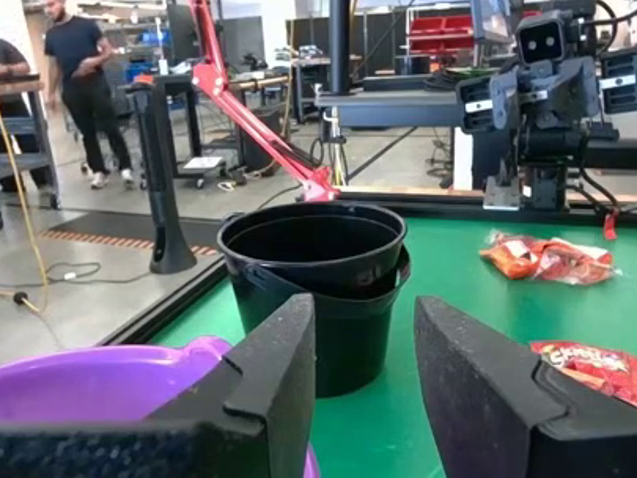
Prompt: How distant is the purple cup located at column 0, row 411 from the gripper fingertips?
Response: approx. 16.3 cm

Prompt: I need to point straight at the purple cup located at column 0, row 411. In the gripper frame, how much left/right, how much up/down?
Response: 13.2 cm to the left, 7.5 cm down

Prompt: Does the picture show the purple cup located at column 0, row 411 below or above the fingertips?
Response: below

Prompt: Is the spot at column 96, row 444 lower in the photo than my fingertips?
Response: yes

